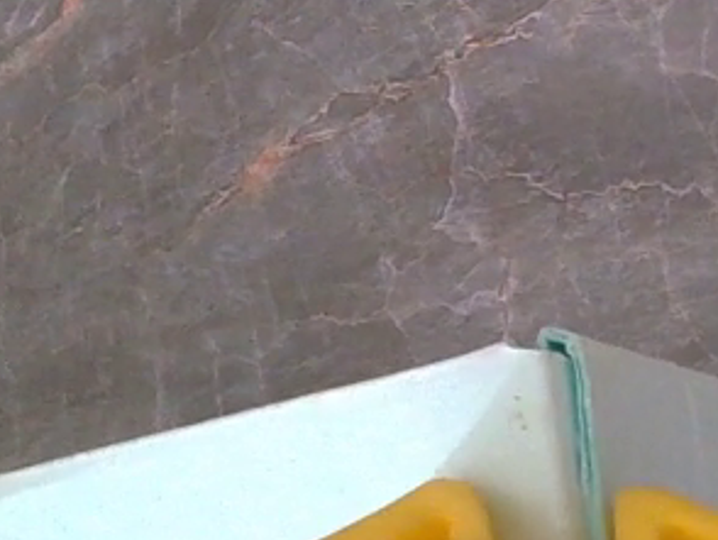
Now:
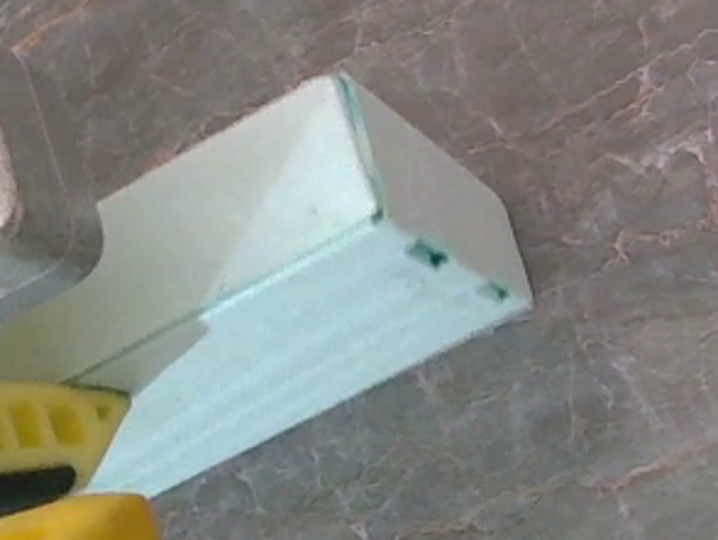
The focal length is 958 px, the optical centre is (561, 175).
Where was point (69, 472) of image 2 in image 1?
moved
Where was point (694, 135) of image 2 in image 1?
out of view
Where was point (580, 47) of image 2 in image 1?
out of view
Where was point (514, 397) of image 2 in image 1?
out of view
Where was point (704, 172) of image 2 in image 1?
out of view
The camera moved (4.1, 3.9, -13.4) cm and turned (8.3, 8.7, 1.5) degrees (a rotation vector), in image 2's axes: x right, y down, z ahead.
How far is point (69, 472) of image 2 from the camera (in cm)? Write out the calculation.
Same point in image 1: it moved, so can't triangulate
Depth by eye ≈ 20.5 cm
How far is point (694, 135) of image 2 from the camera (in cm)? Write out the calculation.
Same point in image 1: out of view, so can't triangulate
Depth by eye ≈ 30.6 cm
